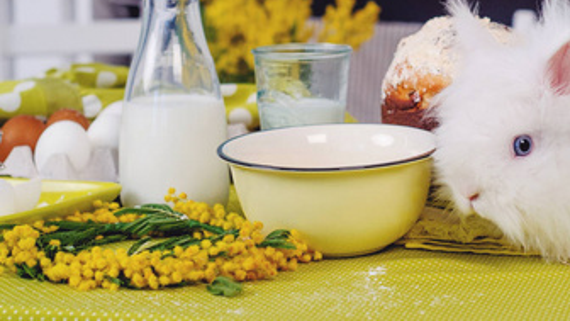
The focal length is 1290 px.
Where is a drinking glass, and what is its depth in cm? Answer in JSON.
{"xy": [301, 84], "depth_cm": 102.3}
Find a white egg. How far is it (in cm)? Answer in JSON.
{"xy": [63, 145], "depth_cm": 105.7}
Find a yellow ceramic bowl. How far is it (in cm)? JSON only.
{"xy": [335, 182], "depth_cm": 87.2}
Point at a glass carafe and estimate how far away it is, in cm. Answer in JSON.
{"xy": [170, 67], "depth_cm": 98.9}
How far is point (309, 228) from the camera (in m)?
0.885
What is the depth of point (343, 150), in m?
0.980
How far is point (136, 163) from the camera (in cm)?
98.2
